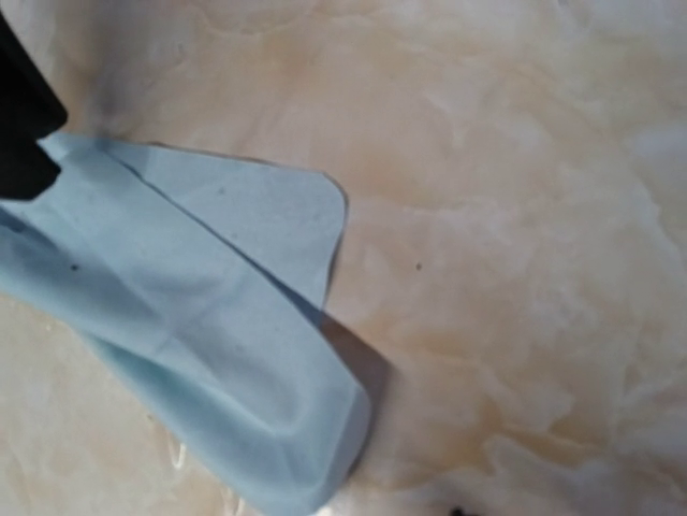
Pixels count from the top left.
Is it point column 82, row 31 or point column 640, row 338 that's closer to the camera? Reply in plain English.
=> Point column 640, row 338, it seems.
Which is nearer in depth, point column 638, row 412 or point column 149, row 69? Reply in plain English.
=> That's point column 638, row 412.
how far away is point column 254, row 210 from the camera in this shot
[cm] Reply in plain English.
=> 14.8 centimeters.
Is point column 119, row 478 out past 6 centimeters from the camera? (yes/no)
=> yes
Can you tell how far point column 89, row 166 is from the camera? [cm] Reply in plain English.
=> About 16.2 centimeters.
